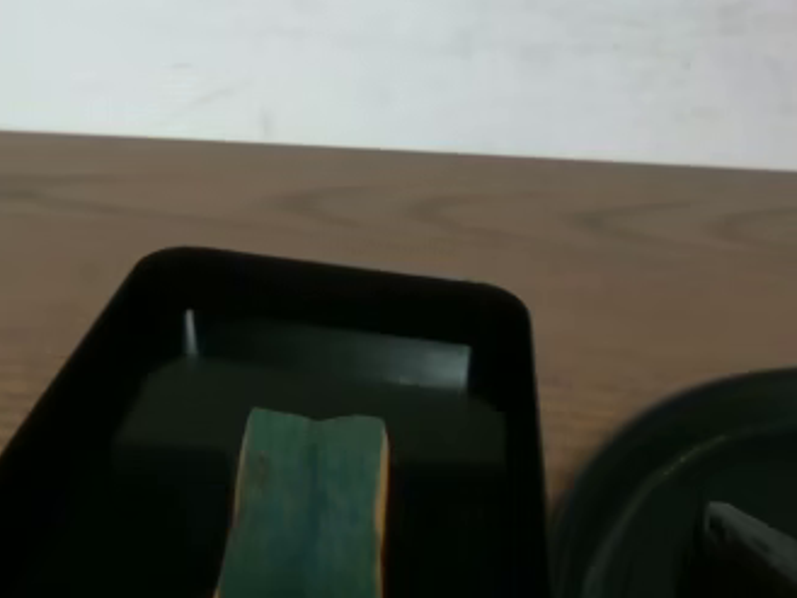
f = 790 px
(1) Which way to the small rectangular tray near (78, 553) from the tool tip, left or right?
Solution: left
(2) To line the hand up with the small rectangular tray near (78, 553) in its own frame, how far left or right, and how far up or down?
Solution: 8.4 cm left, then 14.9 cm down
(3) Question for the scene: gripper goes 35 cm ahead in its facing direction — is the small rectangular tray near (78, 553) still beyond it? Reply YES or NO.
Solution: NO
